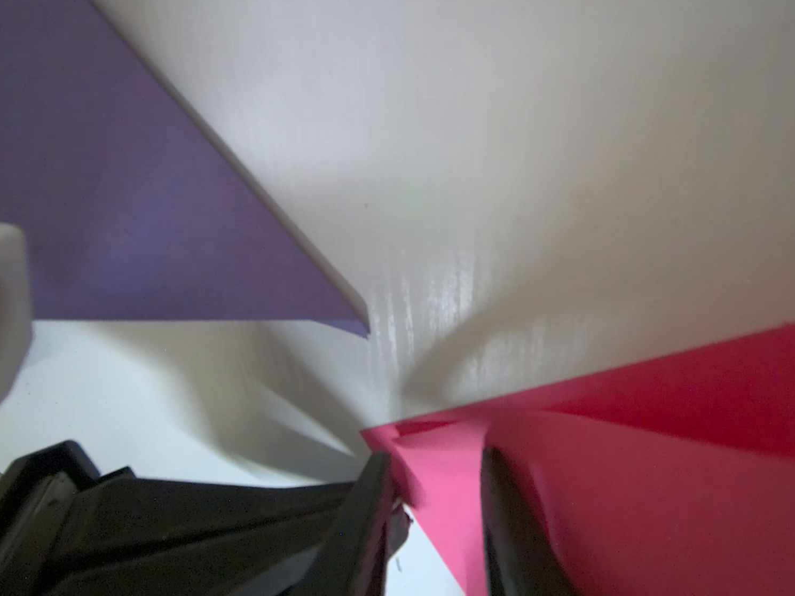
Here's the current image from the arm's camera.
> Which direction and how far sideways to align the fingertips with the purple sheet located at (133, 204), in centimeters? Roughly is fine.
left: 8
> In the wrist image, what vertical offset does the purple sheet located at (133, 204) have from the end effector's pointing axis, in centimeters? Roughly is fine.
up: 6
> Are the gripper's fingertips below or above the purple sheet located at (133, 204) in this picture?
below
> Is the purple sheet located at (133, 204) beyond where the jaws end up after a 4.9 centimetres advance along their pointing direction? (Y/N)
N
